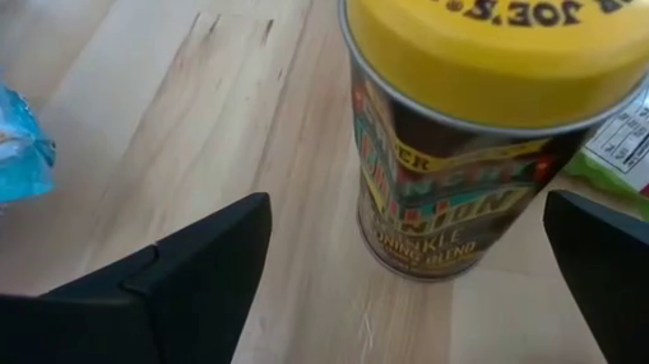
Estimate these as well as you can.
**According to the camera on the gripper, do we move up or down to point at the yellow lid near (503, 71)?**
up

